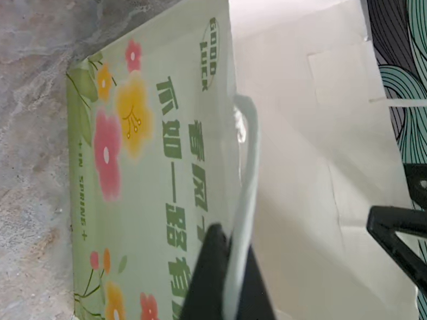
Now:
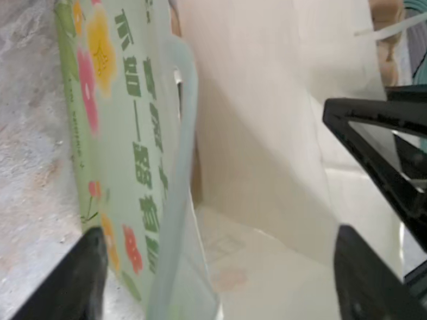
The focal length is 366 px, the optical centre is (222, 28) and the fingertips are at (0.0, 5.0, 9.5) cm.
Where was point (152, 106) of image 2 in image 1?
[197, 167]
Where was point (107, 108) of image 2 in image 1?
[134, 171]
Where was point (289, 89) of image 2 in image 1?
[304, 151]
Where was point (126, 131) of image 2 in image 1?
[158, 193]
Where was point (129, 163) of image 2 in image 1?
[158, 226]
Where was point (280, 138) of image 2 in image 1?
[292, 197]
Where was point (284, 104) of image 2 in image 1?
[298, 165]
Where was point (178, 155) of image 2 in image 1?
[234, 208]
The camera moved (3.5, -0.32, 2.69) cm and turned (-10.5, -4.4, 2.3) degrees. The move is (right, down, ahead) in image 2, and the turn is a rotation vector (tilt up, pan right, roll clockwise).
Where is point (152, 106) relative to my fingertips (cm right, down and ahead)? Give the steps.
Same point in image 1: (197, 167)
Lens distortion: small
Without the rotation = (197, 167) rotated by (10.5, 4.4, -2.3) degrees = (230, 95)
Shift in x = 230 - 152 = 78 px
Pixels from centre = 230 - 222 = 8 px
Depth = (focal length × move right - pixels from centre × move ahead) / shift = (366 × 3.5 - 8 × 2.69) / 78 = (1281 - 21.52) / 78 = 1259.48 / 78 = 16.1 cm
Right of the camera ≈ -3.1 cm
Down from the camera ≈ 3.2 cm
From the fingertips = (right, down, depth) - fingertips = (-3.1, 3.2, 16.1) - (0.0, 5.0, 9.5) = (-3.1, -1.8, 6.6) cm
If I closed now, would that point be between the fingertips? no
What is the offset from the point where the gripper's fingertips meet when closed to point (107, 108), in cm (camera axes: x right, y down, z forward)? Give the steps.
Same point in image 1: (134, 171)
Lens distortion: small
Without the rotation = (134, 171) rotated by (10.5, 4.4, -2.3) degrees = (171, 99)
Shift in x = 171 - 107 = 64 px
Pixels from centre = 171 - 222 = -51 px
Depth = (focal length × move right - pixels from centre × move ahead) / shift = (366 × 3.5 - (-51) × 2.69) / 64 = (1281 - (-137.19)) / 64 = 1418.19 / 64 = 22.2 cm
Right of the camera ≈ -6.9 cm
Down from the camera ≈ 4.5 cm
From the fingertips = (right, down, depth) - fingertips = (-6.9, 4.5, 22.2) - (0.0, 5.0, 9.5) = (-6.9, -0.5, 12.7) cm
If I closed now, would that point be between the fingertips? no
